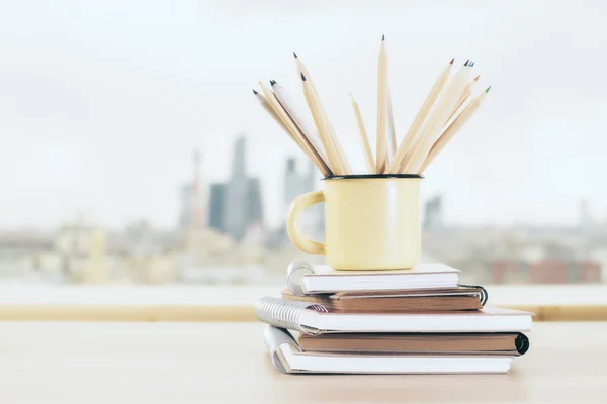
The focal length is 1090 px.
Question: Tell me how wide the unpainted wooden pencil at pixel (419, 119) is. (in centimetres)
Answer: 0.8 cm

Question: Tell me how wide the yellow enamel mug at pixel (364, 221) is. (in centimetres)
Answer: 8.1 cm

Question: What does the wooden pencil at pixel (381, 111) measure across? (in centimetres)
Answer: 0.8 cm

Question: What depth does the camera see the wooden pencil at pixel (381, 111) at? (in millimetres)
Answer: 930 mm

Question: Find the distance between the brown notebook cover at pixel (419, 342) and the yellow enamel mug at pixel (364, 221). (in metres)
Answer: 0.125 m

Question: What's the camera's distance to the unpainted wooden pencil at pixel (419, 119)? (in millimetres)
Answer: 914 mm

